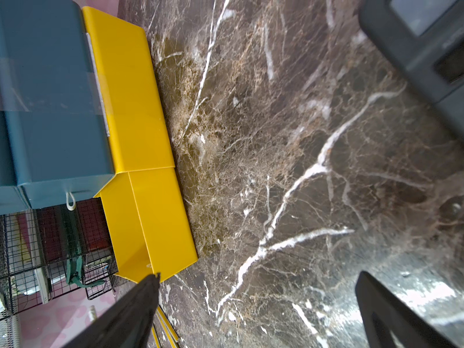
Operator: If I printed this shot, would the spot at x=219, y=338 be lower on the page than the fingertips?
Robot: Yes.
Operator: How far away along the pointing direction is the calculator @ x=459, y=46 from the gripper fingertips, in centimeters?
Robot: 2.8 centimeters.
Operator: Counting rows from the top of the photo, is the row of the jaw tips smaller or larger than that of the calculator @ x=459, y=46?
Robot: The row number is larger for the jaw tips.
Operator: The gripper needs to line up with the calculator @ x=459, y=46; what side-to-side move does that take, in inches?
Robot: About 3.2 inches to the right, I think.
